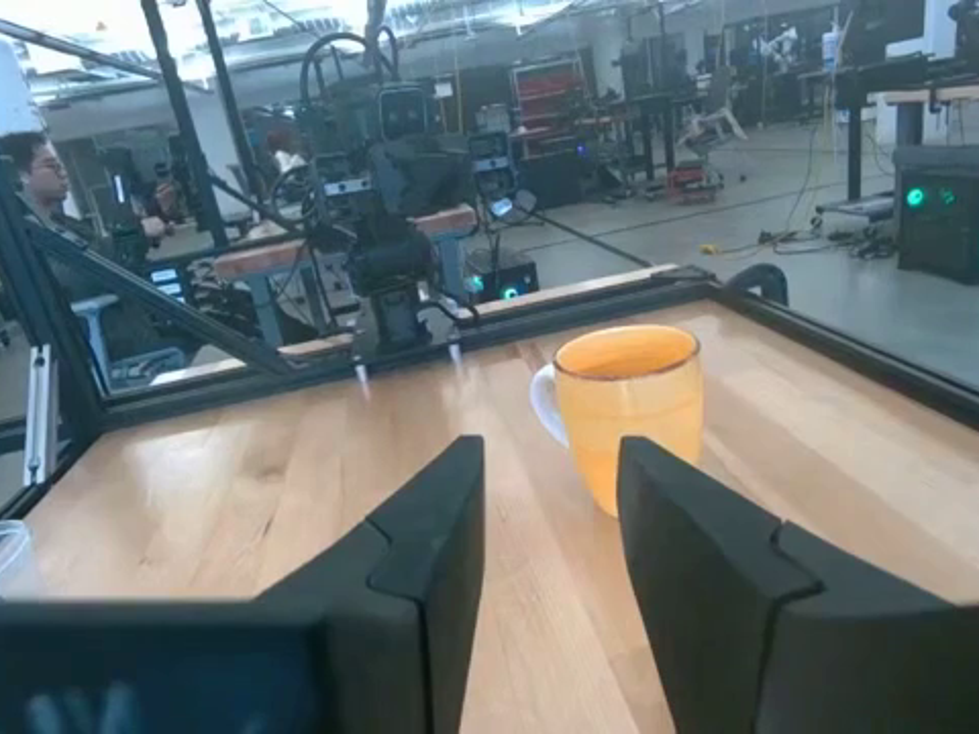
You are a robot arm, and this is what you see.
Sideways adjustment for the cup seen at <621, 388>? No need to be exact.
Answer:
right: 6 centimetres
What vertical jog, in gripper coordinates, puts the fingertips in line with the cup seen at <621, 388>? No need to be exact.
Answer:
down: 8 centimetres
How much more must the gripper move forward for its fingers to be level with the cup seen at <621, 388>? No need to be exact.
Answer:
24 centimetres
